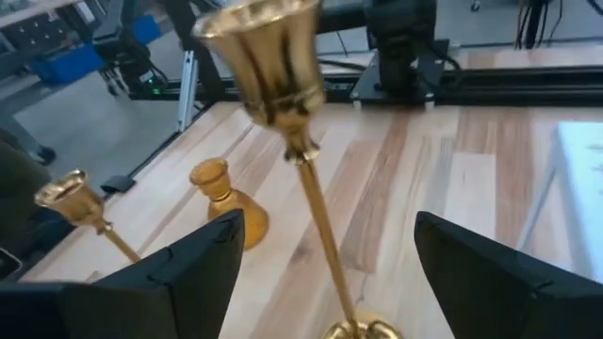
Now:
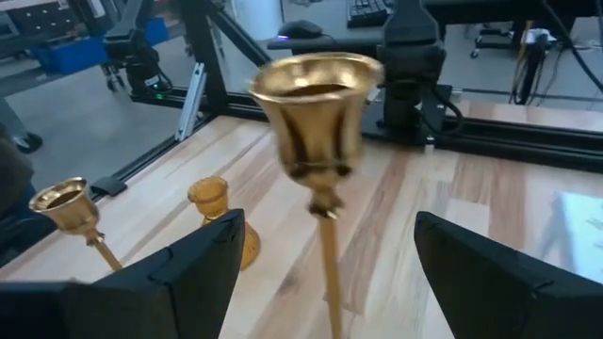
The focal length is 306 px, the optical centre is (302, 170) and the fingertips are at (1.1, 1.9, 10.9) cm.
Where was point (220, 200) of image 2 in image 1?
[221, 179]
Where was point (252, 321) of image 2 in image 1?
[269, 292]
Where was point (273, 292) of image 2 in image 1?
[286, 263]
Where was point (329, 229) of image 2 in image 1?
[309, 173]
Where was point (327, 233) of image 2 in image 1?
[307, 178]
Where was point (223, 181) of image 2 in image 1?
[223, 161]
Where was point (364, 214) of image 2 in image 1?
[368, 178]
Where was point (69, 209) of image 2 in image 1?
[72, 200]
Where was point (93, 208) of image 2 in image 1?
[96, 198]
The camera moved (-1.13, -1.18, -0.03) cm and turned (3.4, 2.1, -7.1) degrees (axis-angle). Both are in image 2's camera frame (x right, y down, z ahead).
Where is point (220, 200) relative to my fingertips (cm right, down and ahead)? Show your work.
Same point in image 1: (221, 179)
Lens distortion: small, but there's too little parallax to triangulate reliably
Depth by eye ≈ 29.0 cm
Right of the camera = (x - centre x) · depth / focal length = (220 - 302) · 29.0 / 306 = -7.8 cm
Down from the camera = (y - centre y) · depth / focal length = (200 - 170) · 29.0 / 306 = 2.8 cm
Offset = (right, down, depth) - fingertips = (-7.8, 2.8, 29.0) - (1.1, 1.9, 10.9) = (-8.9, 0.9, 18.1) cm
Between the fingers? no
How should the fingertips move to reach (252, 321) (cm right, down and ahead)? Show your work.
Same point in image 1: (269, 292)
Lens distortion: small
Corrected for the turn = (269, 292) rotated by (-3.4, -2.1, 7.1) degrees = (240, 308)
Shift in y = 308 - 321 = -13 px
Pixels from centre = 308 - 170 = 138 px
Depth = (focal length · move down - pixels from centre · move ahead) / shift = (306 · (-1.18) - 138 · (-0.03)) / (-13) = (-361.08 - (-4.14)) / (-13) = -356.94 / (-13) = 27.5 cm
Right of the camera = (x - centre x) · depth / focal length = (252 - 302) · 27.5 / 306 = -4.5 cm
Down from the camera = (y - centre y) · depth / focal length = (321 - 170) · 27.5 / 306 = 13.6 cm
Offset = (right, down, depth) - fingertips = (-4.5, 13.6, 27.5) - (1.1, 1.9, 10.9) = (-5.6, 11.7, 16.6) cm
Between the fingers? no
